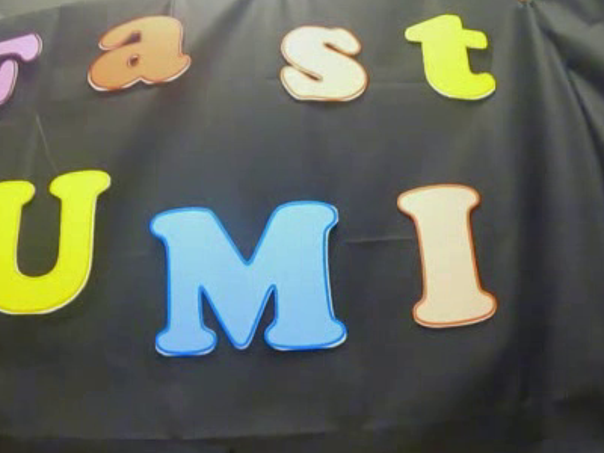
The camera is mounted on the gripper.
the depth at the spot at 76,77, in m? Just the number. 1.019
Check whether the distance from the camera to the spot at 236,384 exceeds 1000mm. no
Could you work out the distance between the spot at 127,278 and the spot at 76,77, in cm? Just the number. 58.7
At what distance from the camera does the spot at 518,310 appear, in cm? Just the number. 84.5
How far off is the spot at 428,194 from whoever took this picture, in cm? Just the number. 91.2
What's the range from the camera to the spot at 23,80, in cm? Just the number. 102.2
